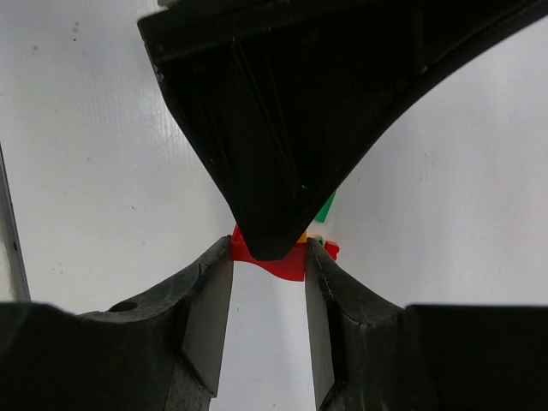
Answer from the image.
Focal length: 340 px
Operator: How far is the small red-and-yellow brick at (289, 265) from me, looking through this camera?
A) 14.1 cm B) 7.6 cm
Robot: A
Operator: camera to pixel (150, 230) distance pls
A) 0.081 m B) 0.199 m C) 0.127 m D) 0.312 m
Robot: D
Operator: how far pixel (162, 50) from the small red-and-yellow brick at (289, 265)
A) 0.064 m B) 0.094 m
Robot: B
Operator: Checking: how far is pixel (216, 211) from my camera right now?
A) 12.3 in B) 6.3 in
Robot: A
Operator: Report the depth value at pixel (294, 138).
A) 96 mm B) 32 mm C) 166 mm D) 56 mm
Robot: A
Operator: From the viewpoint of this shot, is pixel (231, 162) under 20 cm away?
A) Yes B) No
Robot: A
